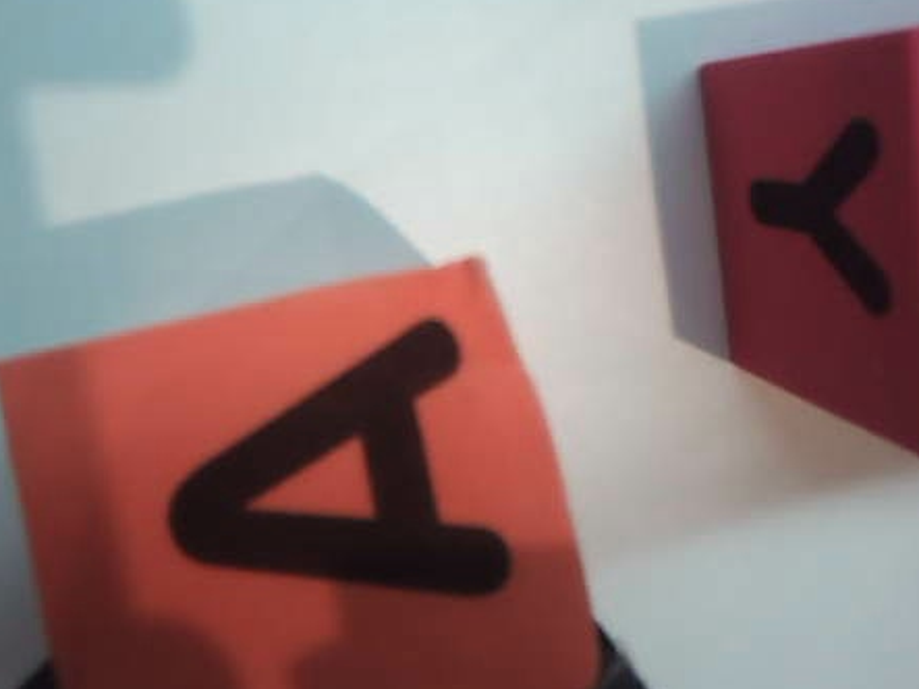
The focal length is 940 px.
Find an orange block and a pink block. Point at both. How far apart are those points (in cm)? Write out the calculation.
Orange block: at (299, 538), depth ≈ 8.8 cm
Pink block: at (907, 239), depth ≈ 10.7 cm
Gap in the image plane ≈ 7.2 cm
Depth gap = 10.7 − 8.8 = 1.9 cm
Distance = √(gap in the image plane² + depth gap²) = √(7.2² + 1.9²) = 7.4 cm
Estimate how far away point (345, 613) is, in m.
0.087
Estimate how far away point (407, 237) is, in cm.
14.4
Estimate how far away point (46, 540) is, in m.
0.086
